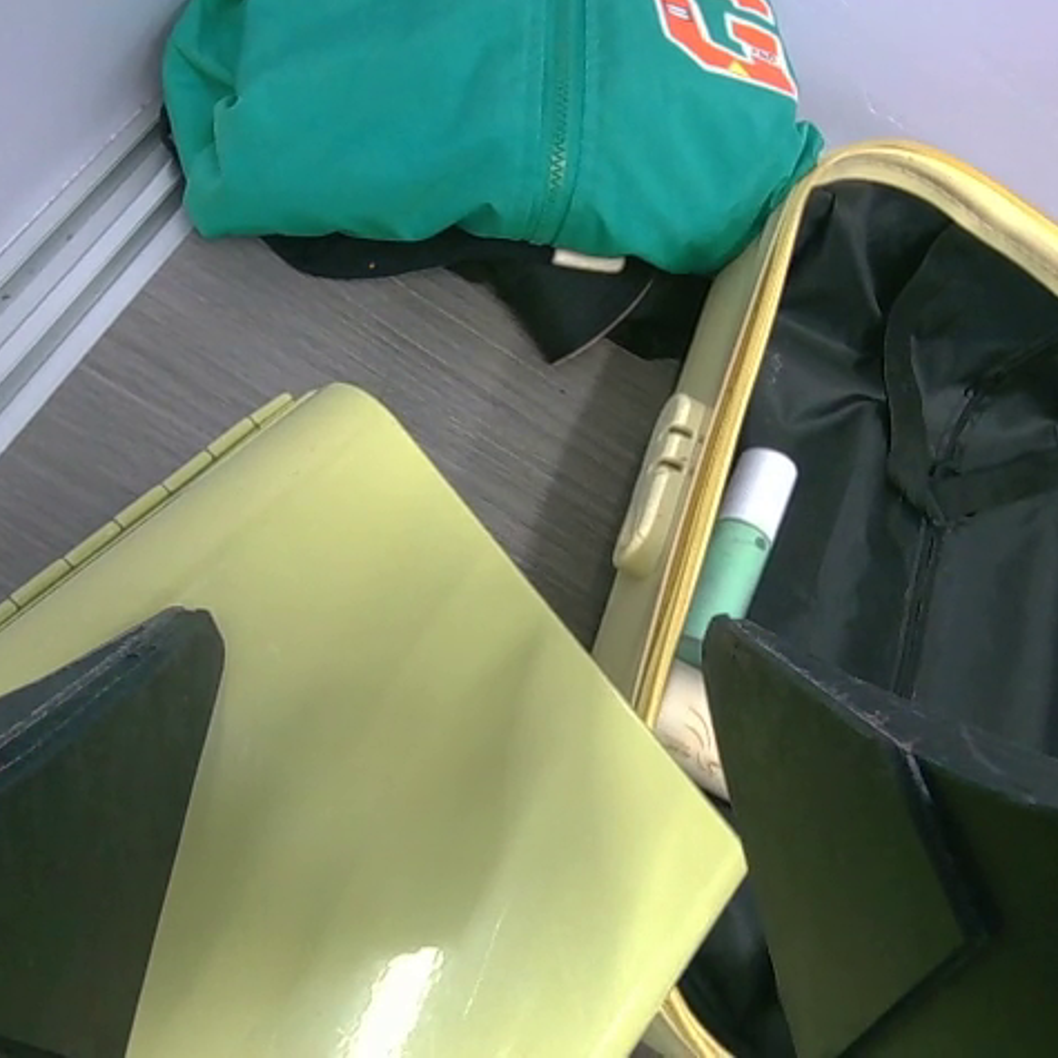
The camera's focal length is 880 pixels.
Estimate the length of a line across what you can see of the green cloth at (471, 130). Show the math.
Actual size ≈ 28.5 cm
Edges: (174, 130), (814, 130)
Size in the image = 814 − 174 = 640 px
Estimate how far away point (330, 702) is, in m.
0.16
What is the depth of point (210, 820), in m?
0.15
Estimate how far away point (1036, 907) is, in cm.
6.4
